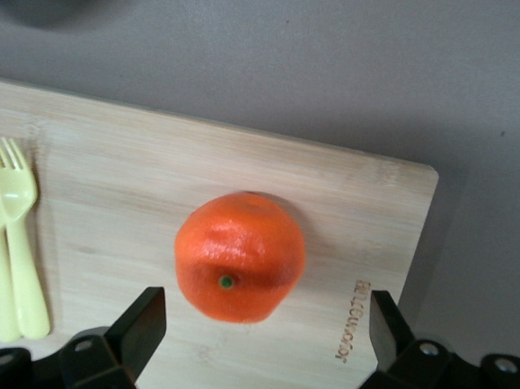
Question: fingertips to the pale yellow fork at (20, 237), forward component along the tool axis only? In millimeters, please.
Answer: approximately 79 mm

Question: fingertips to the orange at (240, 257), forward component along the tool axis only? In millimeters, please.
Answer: approximately 18 mm

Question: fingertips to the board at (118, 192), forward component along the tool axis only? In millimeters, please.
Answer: approximately 73 mm

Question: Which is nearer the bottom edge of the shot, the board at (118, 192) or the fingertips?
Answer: the fingertips

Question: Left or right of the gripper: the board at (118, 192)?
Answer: left

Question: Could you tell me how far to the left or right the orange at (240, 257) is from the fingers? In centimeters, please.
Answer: left: 1.6 cm

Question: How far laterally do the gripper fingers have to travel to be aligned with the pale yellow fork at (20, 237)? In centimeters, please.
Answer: left: 17.9 cm

